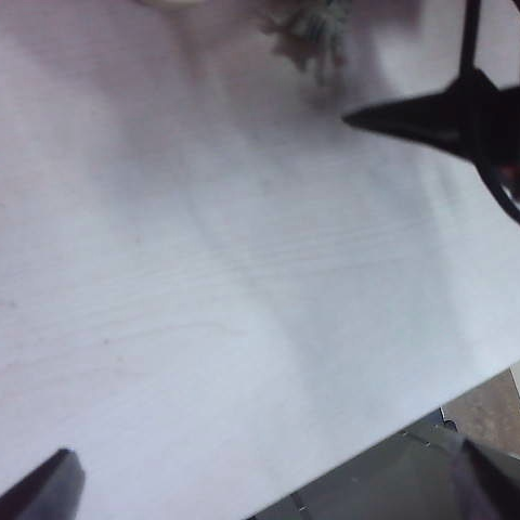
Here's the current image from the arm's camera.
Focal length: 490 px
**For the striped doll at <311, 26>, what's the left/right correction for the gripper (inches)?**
right 0.3

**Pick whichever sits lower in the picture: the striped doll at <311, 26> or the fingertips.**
the fingertips

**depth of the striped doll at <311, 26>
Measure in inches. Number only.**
9.5

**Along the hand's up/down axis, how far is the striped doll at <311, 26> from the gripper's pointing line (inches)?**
up 2.5

